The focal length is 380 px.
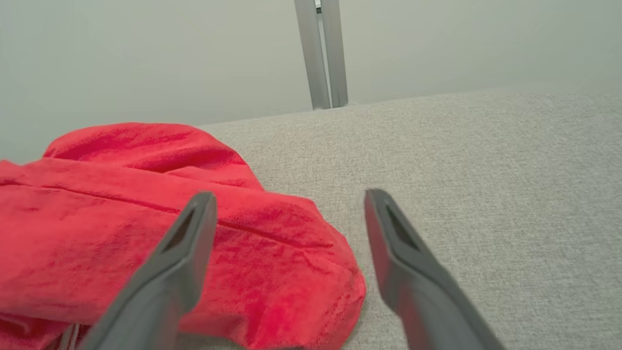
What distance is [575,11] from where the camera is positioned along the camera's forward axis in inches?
25.48

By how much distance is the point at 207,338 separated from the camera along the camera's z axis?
8.37 inches

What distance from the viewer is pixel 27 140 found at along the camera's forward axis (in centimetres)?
83.6

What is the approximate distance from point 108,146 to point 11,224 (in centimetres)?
10.5

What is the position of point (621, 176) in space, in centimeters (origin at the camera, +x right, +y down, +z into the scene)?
(21.7, 0.1, 27.7)

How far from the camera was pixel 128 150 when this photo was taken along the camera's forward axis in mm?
265

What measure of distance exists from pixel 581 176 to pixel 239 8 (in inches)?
23.11

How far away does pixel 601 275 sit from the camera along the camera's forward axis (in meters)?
0.215

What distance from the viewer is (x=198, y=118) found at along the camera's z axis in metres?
0.789

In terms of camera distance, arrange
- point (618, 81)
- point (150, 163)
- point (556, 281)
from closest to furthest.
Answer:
point (556, 281), point (150, 163), point (618, 81)

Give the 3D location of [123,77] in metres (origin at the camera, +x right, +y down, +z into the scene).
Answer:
(-0.388, -0.202, 0.744)

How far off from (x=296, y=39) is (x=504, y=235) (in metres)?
0.557

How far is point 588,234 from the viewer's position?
23.9 cm

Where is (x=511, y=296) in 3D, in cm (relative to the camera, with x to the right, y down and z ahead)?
(10.8, 6.6, 21.2)

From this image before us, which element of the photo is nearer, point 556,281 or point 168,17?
point 556,281

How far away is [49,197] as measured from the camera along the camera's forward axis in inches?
6.97

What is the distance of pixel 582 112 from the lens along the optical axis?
1.179 feet

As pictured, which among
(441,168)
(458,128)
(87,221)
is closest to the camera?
(87,221)

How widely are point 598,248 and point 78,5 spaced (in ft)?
2.737

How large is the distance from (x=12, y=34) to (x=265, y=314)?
2.788 ft

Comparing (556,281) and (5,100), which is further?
(5,100)

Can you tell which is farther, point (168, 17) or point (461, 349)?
point (168, 17)

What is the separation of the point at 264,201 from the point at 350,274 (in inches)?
2.49
